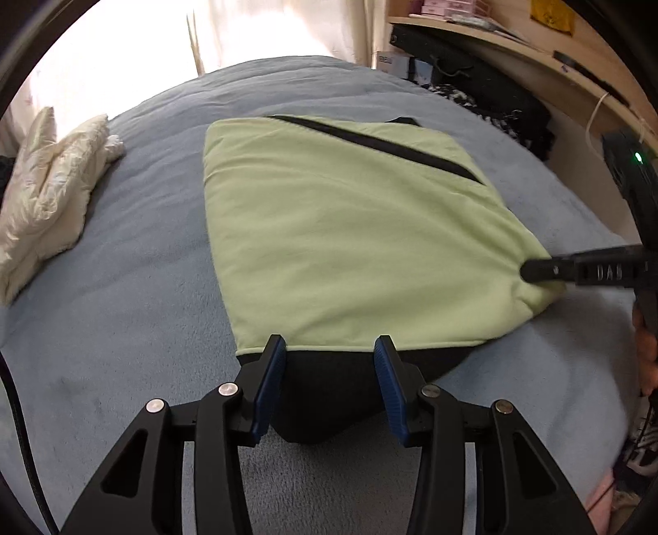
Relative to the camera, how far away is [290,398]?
0.11 meters

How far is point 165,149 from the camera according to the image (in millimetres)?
337

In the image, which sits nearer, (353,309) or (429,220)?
(353,309)

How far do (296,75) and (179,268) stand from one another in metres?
0.67

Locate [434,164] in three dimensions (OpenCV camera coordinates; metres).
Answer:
(0.103, -0.110, 0.210)

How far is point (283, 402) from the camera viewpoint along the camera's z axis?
0.11m

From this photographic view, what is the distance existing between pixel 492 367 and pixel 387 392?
116 mm

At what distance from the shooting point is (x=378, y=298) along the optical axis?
135 mm

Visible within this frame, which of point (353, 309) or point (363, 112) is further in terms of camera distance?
point (363, 112)

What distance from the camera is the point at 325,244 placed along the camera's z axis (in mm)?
149

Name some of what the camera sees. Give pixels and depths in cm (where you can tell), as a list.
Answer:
- white padded garment (49, 197)
- wooden shelf (513, 50)
- light green garment (349, 239): 15.3 cm
- black fabric (329, 390): 11.3 cm
- grey-blue blanket (123, 309): 17.3 cm

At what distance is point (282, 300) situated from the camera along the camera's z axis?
0.441 feet

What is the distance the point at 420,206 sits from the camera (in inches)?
6.96

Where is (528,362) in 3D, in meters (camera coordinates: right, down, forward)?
(0.158, 0.066, 0.143)

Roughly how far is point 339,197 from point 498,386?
177 millimetres

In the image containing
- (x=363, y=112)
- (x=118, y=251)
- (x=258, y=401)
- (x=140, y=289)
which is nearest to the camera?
(x=258, y=401)

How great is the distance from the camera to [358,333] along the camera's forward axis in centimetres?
12.8

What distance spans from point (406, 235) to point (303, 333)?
93 mm
